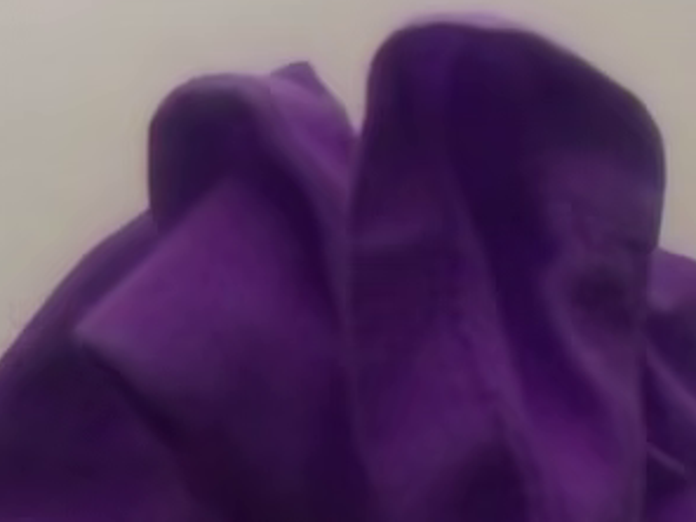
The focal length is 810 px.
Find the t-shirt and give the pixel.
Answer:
(504, 283)

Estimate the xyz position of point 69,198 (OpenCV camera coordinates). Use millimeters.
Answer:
(-108, -27, 301)

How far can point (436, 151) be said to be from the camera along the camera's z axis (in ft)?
0.356

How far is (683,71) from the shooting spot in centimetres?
42.0

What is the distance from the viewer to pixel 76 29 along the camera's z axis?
1.091 feet

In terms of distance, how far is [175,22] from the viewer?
0.346 meters

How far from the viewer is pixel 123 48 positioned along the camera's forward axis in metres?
0.334

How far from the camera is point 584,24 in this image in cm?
41.3

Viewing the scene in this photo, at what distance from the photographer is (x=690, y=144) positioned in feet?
1.303

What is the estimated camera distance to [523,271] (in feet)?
0.351

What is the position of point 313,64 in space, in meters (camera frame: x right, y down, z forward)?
(-0.017, -0.087, 0.354)
